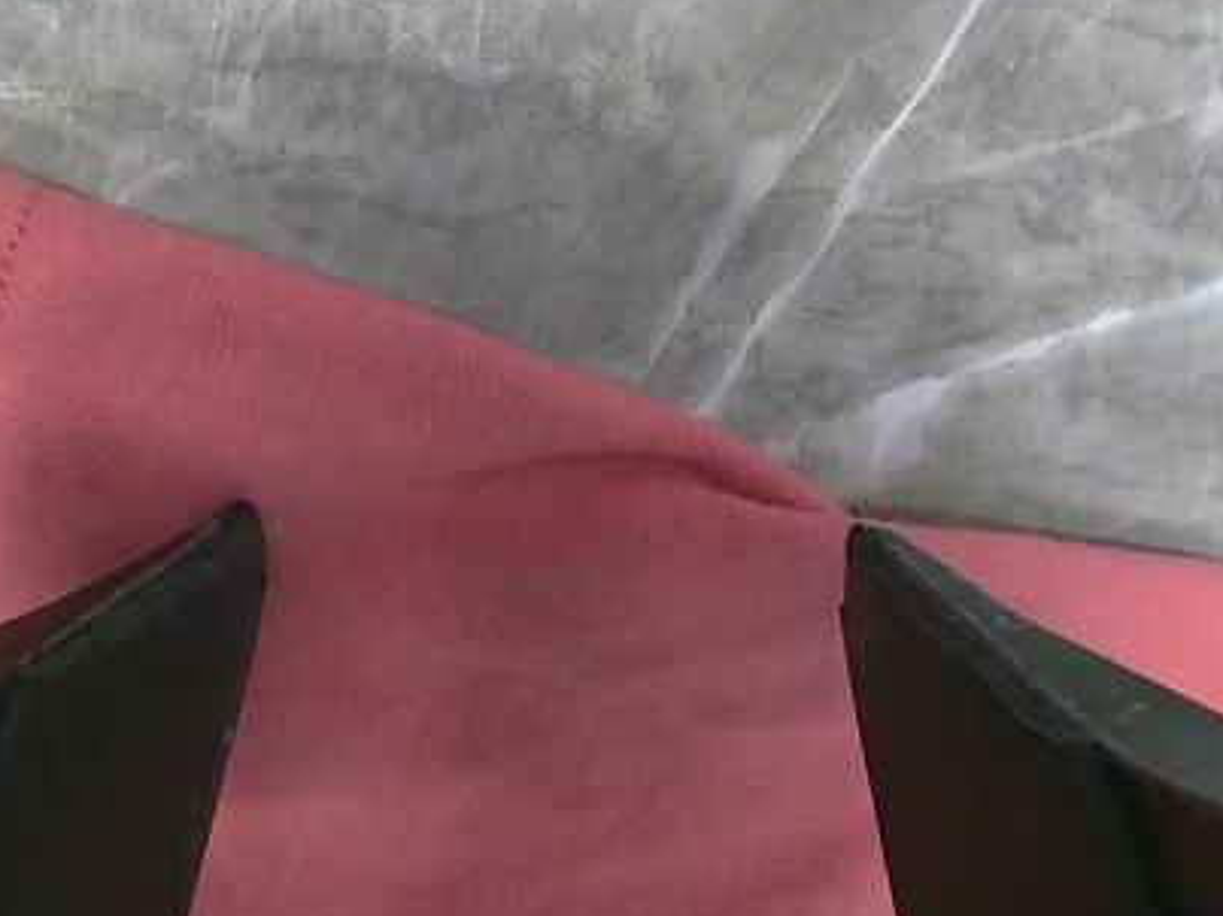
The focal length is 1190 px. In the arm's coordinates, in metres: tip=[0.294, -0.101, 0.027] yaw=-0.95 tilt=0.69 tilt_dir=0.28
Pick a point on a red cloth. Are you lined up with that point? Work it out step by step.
Red cloth: at (544, 859)
Going straight down, the gripper lands at: (533, 521)
Gap right in the image ≈ 0.002 m
Gap up in the image ≈ -0.054 m
Image right, in the arm's axes = (cos(yaw), sin(yaw)) = (cos(-0.95), sin(-0.95)) = (0.582, -0.813)
Image up, in the arm's axes = (-sin(yaw), cos(yaw)) = (0.813, 0.582)
Move = gap right · image right + gap up · image up = 0.002 · (0.582, -0.813) + (-0.054) · (0.813, 0.582) = (-0.043, -0.033) m
New position = tip + move = (0.294, -0.101) + (-0.043, -0.033) = (0.251, -0.134) m
Distance to move = √((-0.043)² + (-0.033)²) = 0.054 m
Lined up (within 0.02 m)? 0.054 ≥ 0.02, so no
